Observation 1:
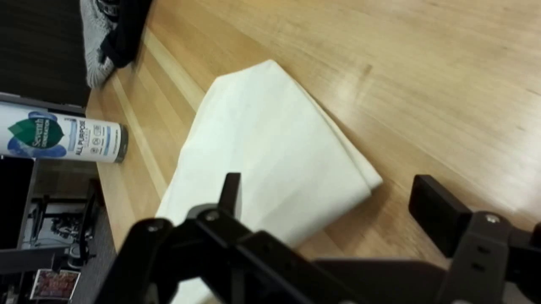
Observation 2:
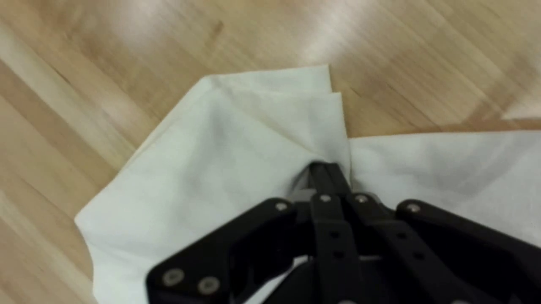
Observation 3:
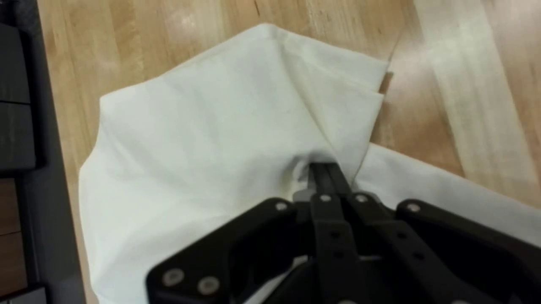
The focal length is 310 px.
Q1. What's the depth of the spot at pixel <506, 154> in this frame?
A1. 14.3 cm

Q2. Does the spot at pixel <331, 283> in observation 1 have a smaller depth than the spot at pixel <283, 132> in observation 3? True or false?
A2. true

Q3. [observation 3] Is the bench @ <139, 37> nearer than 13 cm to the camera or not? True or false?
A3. false

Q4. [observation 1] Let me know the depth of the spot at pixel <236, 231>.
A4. 10.2 cm

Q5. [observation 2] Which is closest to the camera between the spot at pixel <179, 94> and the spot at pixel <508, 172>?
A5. the spot at pixel <508, 172>

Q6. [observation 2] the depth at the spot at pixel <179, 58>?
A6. 19.0 cm

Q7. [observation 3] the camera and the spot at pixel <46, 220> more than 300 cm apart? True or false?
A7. false

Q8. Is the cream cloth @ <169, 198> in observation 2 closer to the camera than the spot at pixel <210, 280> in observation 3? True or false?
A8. false

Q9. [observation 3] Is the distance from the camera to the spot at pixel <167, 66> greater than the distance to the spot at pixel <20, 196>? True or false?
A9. false

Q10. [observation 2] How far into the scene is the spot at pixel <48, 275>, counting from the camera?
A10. 28.1 cm

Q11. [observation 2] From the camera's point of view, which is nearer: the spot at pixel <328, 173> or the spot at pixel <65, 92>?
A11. the spot at pixel <328, 173>

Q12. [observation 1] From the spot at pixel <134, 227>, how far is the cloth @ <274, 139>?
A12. 14.5 cm

